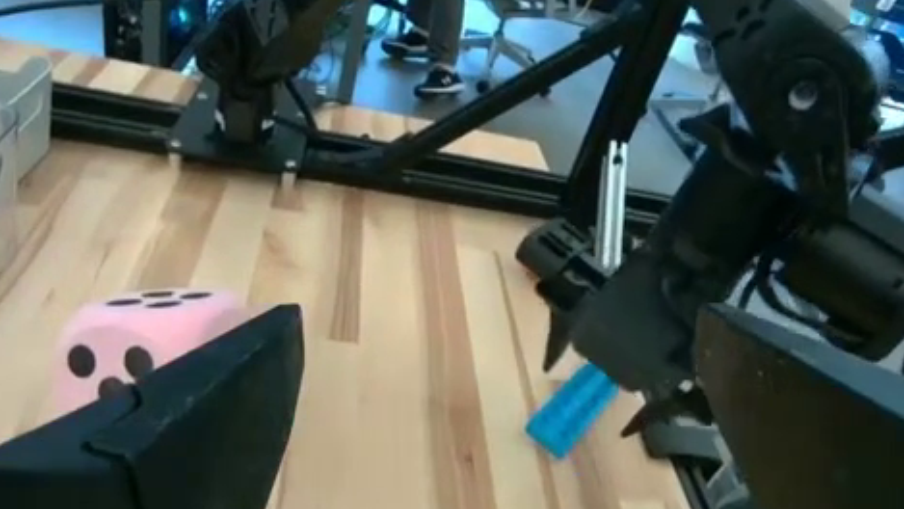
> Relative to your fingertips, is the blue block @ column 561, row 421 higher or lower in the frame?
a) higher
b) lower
b
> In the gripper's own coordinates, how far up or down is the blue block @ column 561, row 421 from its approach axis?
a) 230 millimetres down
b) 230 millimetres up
a
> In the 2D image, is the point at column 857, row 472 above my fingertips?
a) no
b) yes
a
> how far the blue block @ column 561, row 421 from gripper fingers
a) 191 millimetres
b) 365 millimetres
b
